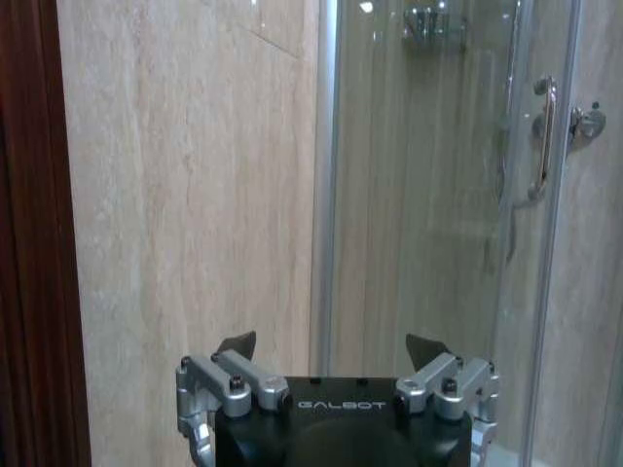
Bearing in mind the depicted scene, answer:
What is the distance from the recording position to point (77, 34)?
31.4 cm

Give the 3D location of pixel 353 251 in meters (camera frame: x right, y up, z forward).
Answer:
(0.086, -0.024, 0.721)

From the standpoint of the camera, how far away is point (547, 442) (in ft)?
4.018

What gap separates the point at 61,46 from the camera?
11.98 inches

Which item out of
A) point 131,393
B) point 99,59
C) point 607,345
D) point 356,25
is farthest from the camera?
point 607,345

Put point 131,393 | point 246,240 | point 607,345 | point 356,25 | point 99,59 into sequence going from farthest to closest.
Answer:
1. point 607,345
2. point 356,25
3. point 246,240
4. point 131,393
5. point 99,59

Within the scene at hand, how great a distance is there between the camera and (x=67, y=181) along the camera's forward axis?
0.996 feet

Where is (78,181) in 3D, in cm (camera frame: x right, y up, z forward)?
(-24.5, 4.3, 32.7)

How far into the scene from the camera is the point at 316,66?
68.7 cm

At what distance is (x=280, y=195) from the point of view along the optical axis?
2.041ft

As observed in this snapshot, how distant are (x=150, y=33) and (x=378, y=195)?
0.469 meters

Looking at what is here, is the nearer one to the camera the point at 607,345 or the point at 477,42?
the point at 477,42

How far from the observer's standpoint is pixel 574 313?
1151 millimetres

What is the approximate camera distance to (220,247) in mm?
500

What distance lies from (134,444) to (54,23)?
0.367 m

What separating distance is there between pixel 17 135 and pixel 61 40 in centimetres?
8.3

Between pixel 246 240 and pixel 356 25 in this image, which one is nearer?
pixel 246 240

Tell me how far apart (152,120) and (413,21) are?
0.508 meters

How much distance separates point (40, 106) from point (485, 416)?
38.2 cm

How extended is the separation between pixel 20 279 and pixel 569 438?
5.246 feet

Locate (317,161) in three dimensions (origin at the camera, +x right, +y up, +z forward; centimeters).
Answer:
(0.4, 12.6, 71.1)

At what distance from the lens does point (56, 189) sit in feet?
0.977

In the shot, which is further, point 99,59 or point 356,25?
point 356,25
